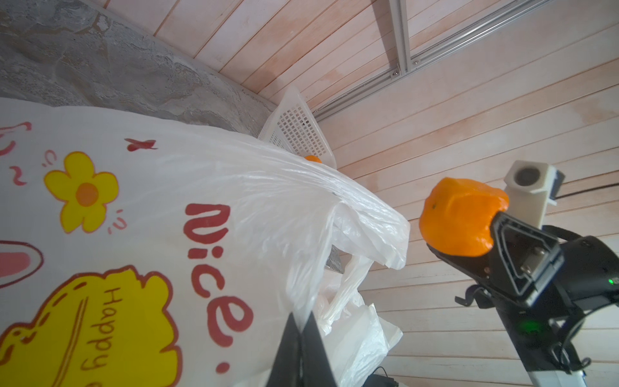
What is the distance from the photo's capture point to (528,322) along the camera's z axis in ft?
0.661

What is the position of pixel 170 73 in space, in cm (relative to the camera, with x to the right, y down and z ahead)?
(-22.9, -20.0, 37.0)

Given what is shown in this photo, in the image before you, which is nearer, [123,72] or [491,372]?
[123,72]

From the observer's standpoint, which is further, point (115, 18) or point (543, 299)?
point (115, 18)

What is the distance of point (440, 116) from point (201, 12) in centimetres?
67.3

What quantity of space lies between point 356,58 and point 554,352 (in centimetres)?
66.2

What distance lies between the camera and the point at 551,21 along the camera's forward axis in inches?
21.67

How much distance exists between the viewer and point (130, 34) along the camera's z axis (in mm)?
330

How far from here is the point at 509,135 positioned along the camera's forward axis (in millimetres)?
602

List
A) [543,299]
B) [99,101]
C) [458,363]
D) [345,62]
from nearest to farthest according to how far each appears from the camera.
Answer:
1. [543,299]
2. [99,101]
3. [345,62]
4. [458,363]

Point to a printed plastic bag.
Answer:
(168, 208)

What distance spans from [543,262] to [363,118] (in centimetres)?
66.9

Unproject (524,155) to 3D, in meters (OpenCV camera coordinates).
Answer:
(0.604, -0.108, 0.590)

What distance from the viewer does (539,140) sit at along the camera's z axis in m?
0.576

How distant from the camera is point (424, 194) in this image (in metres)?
0.705

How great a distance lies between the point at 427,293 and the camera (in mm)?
716

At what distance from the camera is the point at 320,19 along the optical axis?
466mm

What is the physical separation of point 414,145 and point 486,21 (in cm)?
34.0
